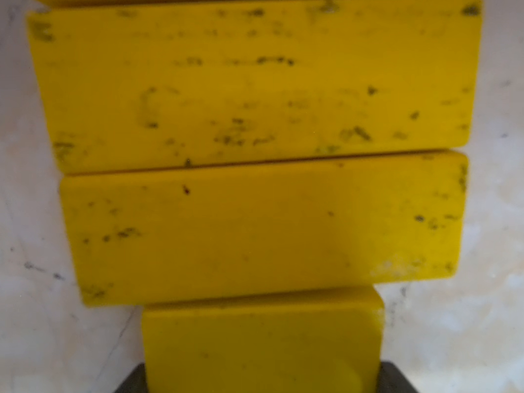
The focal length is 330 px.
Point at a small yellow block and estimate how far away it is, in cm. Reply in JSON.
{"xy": [176, 235], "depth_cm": 7.3}
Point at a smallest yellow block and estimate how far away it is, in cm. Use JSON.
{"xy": [248, 354], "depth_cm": 8.2}
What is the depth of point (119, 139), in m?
0.07
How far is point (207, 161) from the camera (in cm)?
7.0
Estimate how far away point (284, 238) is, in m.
0.07
